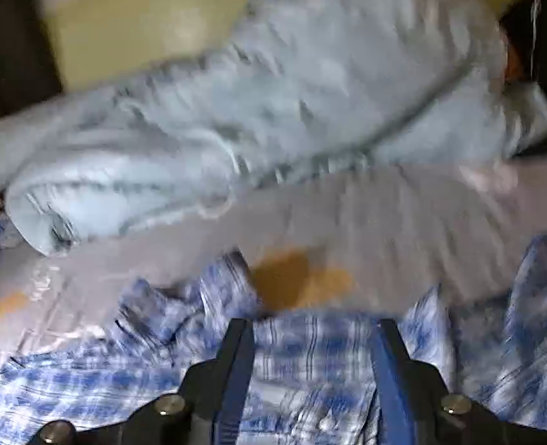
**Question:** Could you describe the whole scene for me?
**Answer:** Two dark gripper fingers reach up from the bottom of the view over a crumpled piece of blue and white plaid fabric. Behind it is a greyish surface with some yellow-orange patches, and beyond that lies a bunched-up, pale blue-grey cloth. The picture is somewhat blurry, with a yellowish area at the top.

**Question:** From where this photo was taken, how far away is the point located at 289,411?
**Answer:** 11.8 in

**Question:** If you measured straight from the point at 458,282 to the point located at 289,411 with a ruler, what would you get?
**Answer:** 8.0 in

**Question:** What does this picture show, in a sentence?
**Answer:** It shows a robot's or hand-held gripper's dark fingers over blue and white plaid fabric, with a rumpled pale blue-grey cloth behind it.

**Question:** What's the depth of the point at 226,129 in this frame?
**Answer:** 25.9 in

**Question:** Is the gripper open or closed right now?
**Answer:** The gripper is open.

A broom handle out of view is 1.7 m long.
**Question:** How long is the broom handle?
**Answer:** The broom handle is 1.7 m long.

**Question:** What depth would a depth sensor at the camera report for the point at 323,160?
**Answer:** 25.4 in

